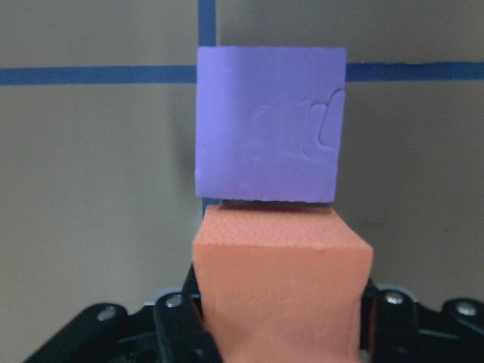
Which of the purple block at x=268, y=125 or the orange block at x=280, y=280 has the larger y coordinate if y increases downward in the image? The orange block
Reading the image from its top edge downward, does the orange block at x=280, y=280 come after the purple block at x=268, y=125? Yes
